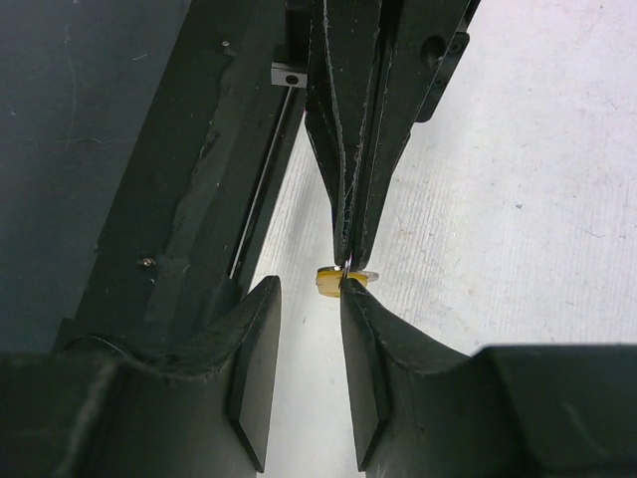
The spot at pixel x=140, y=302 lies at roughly 36.1 cm from the camera.
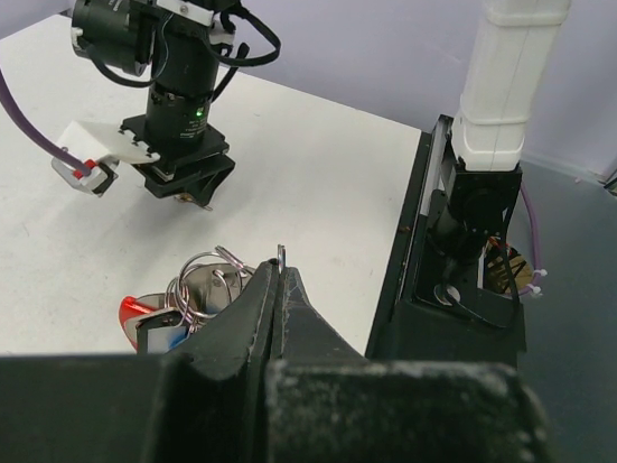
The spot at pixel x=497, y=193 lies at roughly 42.9 cm from the camera.
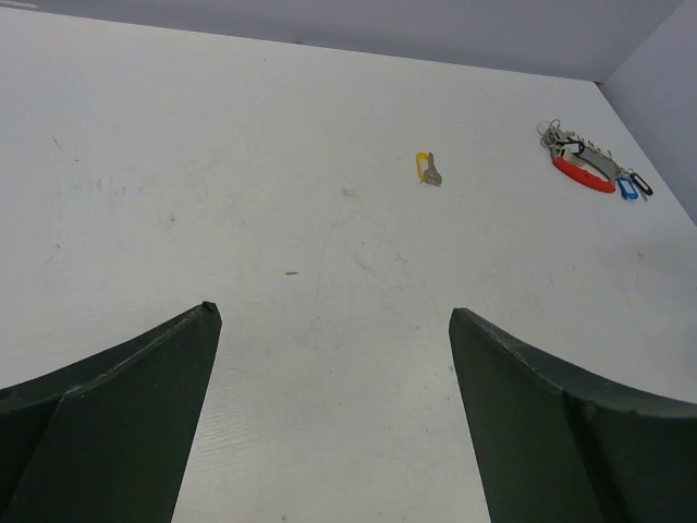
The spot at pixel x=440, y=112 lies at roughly 62.4 cm from the camera.
